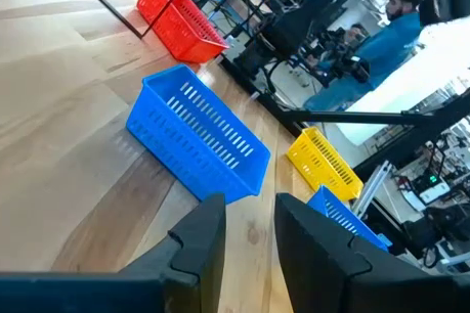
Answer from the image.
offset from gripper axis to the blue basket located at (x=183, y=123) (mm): left 50, down 26
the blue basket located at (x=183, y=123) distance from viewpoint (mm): 311
